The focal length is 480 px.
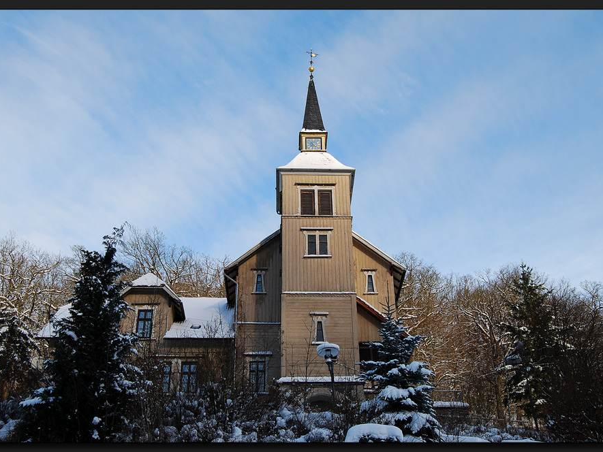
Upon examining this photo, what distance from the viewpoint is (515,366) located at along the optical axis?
2601 centimetres

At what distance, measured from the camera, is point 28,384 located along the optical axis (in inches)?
676

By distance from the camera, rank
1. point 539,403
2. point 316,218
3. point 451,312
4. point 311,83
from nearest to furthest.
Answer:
point 539,403
point 316,218
point 311,83
point 451,312

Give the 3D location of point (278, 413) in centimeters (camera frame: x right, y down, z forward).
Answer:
(-72, 581, 1497)

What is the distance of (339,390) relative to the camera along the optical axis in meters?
20.8

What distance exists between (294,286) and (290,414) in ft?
35.6

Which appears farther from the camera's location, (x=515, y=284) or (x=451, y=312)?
(x=451, y=312)

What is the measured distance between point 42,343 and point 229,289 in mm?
11753

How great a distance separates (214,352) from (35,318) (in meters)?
19.4

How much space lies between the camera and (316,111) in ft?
109

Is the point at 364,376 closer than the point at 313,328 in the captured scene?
Yes

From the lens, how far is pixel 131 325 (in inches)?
971

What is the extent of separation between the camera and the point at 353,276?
25814 millimetres

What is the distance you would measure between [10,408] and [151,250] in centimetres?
3174

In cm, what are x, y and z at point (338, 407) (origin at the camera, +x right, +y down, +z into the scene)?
(115, 554, 1477)

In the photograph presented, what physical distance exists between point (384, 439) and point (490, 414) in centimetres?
2247

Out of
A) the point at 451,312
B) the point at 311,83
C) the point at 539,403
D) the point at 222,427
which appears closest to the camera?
the point at 222,427

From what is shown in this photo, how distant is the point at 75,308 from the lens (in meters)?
14.6

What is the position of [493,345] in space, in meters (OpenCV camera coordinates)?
(14.51, 9.03, 36.46)

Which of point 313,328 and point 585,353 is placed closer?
point 585,353

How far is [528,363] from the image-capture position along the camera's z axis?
23414 mm

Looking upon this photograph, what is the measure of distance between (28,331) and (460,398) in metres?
24.1

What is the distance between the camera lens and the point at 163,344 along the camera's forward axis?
2538cm
